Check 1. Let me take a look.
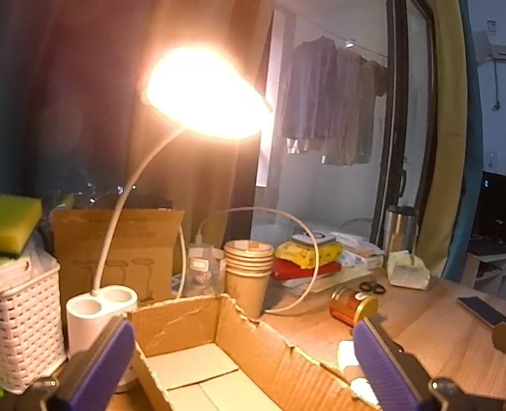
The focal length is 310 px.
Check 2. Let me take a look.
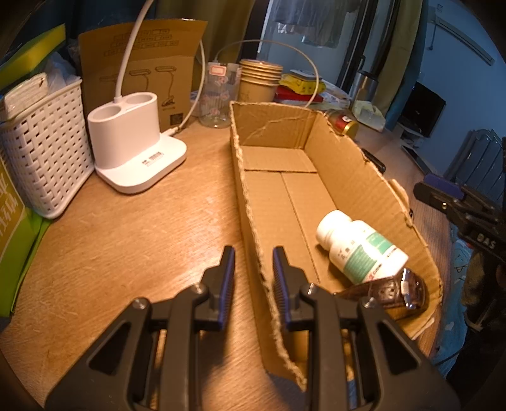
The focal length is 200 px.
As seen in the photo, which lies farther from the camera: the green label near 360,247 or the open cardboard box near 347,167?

the open cardboard box

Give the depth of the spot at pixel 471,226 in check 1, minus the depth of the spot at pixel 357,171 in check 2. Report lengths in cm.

89.7 centimetres

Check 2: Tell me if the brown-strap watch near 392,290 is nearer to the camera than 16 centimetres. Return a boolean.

true

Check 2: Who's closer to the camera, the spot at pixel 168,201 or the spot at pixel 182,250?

the spot at pixel 182,250

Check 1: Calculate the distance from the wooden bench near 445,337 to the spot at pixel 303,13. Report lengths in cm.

roughly 193.7 centimetres

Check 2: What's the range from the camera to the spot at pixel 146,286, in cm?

roughly 11.7 centimetres

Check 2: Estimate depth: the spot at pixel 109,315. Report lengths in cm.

roughly 9.3 centimetres

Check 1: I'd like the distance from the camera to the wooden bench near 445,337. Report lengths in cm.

roughly 40.6 centimetres

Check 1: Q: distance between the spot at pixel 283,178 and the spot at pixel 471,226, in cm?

roughly 171.6 centimetres

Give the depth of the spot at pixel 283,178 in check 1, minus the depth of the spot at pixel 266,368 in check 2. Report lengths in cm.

253.6 centimetres

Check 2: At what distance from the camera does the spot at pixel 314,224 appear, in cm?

roughly 18.4 centimetres

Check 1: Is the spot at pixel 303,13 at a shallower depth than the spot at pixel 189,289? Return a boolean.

false

